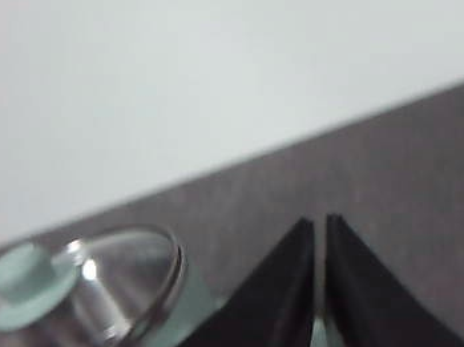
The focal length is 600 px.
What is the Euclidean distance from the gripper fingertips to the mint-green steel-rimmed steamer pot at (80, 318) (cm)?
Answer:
Roughly 29.3 cm.
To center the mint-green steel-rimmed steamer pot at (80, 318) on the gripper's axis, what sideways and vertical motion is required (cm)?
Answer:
14.0 cm to the left / 18.2 cm down.
